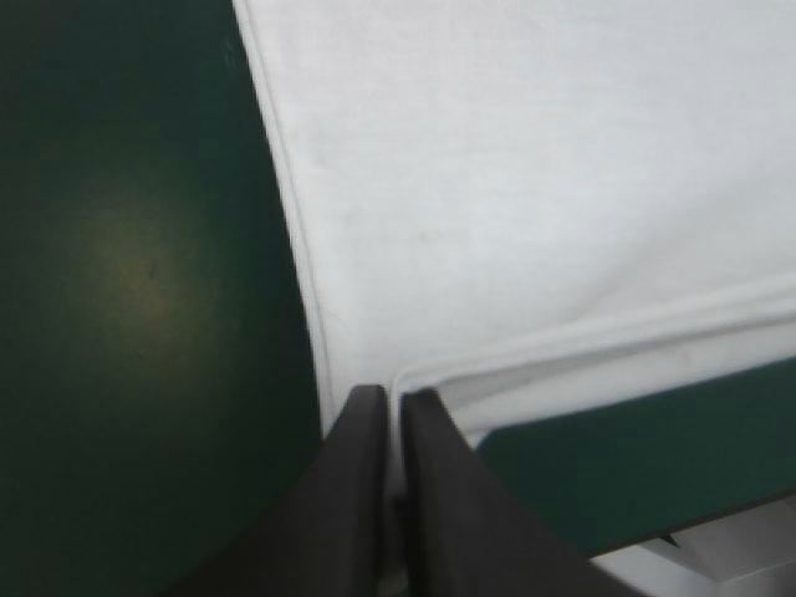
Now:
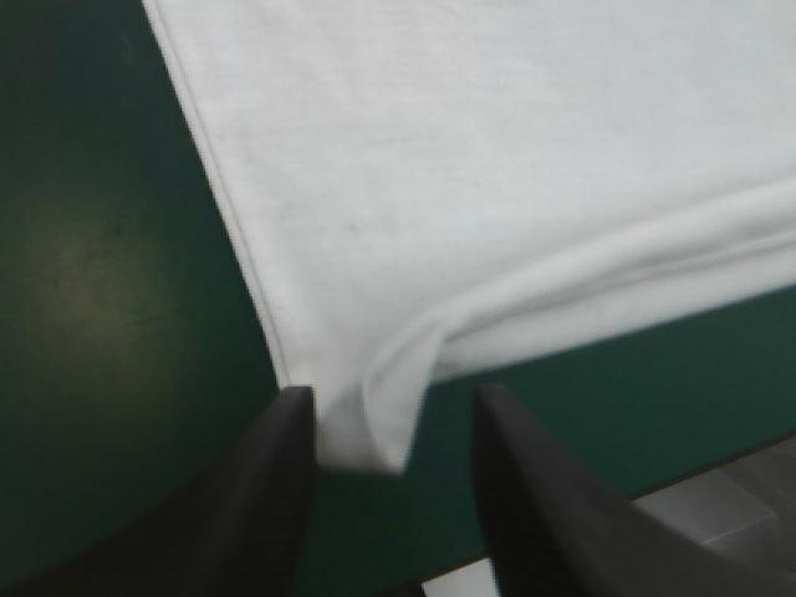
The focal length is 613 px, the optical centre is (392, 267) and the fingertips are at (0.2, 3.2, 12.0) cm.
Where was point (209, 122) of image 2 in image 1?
[285, 122]
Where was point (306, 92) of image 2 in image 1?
[386, 99]
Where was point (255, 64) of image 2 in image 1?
[337, 69]
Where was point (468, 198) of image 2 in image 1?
[547, 216]
